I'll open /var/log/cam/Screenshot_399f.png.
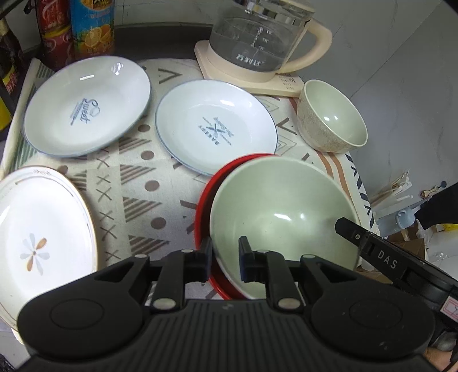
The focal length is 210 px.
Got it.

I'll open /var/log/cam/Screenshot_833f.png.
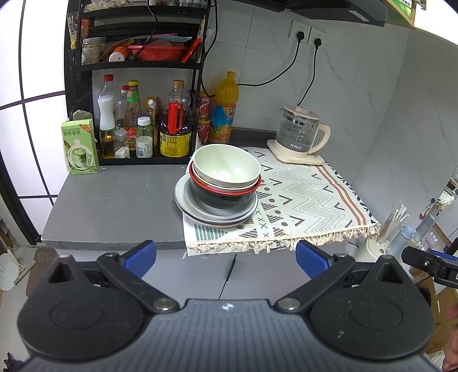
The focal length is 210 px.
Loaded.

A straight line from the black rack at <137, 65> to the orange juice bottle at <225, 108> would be 32.9 cm long.
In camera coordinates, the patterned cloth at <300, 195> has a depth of 62.7 cm.
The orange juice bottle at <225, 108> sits 68.7 cm from the camera.
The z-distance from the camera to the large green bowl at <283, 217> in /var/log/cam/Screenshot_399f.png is 22.1 cm.
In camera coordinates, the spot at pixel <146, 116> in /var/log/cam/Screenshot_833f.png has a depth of 58.0 cm.
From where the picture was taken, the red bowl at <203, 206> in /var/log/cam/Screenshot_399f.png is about 17.0 cm away.
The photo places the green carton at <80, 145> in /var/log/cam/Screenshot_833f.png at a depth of 47.6 cm.
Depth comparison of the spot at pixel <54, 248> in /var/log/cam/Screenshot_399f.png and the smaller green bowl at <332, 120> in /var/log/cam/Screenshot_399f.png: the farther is the smaller green bowl at <332, 120> in /var/log/cam/Screenshot_399f.png.
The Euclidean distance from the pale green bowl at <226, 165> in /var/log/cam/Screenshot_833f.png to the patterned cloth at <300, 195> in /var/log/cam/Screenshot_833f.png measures 26.4 cm.
